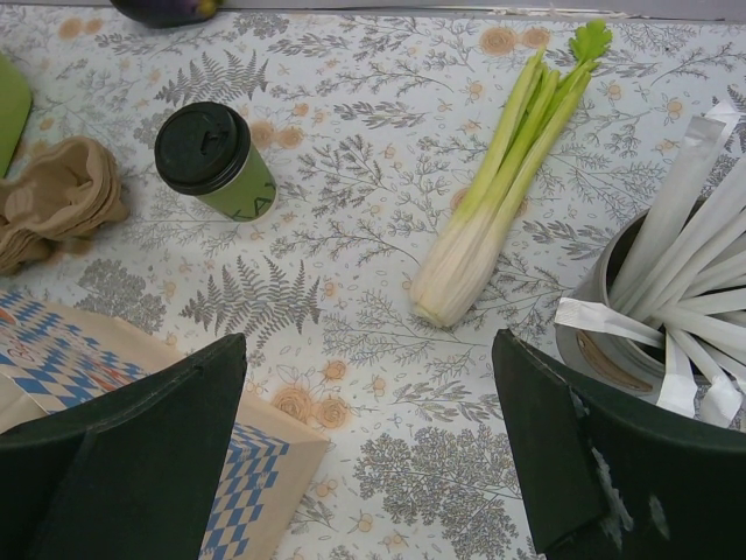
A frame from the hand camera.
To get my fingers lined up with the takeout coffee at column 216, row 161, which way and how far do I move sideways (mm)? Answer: left: 133
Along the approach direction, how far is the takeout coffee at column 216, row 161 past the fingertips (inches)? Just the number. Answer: 9.8
